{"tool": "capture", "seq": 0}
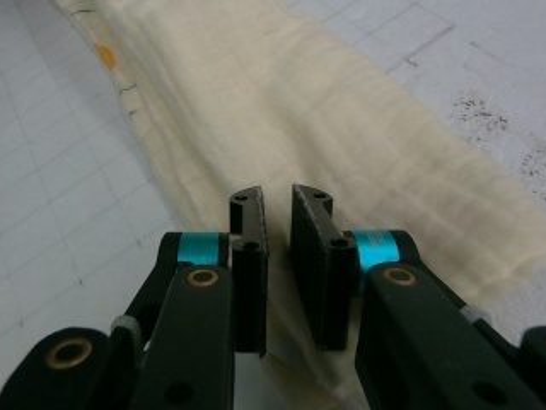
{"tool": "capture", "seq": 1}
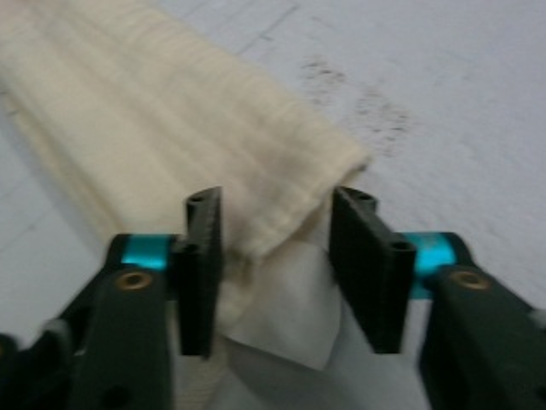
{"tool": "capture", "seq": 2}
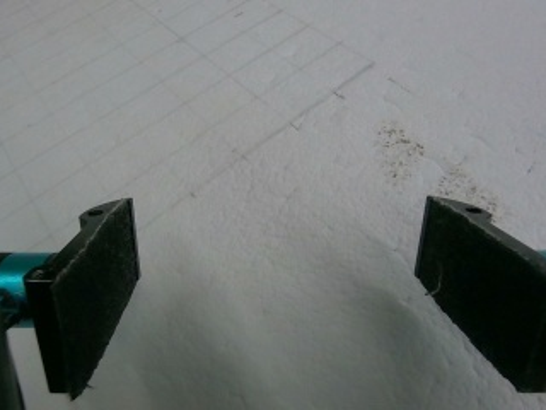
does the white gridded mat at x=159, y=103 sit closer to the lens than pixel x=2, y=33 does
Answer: yep
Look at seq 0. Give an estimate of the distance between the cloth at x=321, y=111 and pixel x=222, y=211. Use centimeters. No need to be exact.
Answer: about 4 centimeters
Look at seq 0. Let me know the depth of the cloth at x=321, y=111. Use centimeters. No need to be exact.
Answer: about 11 centimeters
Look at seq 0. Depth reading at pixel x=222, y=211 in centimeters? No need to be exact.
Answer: about 11 centimeters
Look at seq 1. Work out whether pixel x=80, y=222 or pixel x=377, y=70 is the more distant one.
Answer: pixel x=377, y=70
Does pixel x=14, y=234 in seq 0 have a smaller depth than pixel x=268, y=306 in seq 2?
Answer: nope
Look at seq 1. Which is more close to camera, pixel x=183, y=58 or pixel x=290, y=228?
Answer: pixel x=290, y=228
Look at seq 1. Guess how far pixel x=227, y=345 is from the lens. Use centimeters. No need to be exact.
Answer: about 9 centimeters
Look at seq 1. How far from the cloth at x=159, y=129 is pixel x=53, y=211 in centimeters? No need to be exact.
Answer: about 5 centimeters
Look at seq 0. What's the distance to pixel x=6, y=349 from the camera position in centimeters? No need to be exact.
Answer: about 11 centimeters
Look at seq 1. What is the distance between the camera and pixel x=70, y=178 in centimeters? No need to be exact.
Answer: about 13 centimeters
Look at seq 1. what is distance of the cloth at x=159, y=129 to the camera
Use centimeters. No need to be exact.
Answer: about 13 centimeters
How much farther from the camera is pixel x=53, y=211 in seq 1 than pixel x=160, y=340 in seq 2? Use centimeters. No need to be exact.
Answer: 2 centimeters
